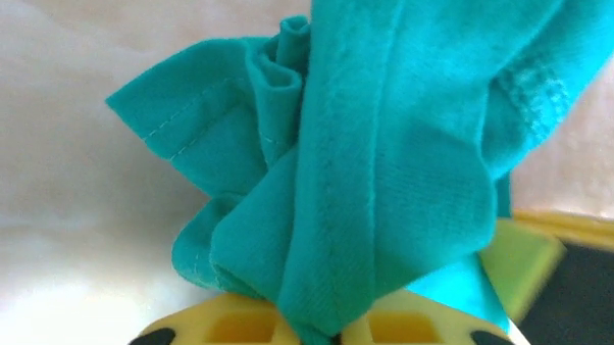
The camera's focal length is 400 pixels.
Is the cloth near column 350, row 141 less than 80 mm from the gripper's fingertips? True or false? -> True.
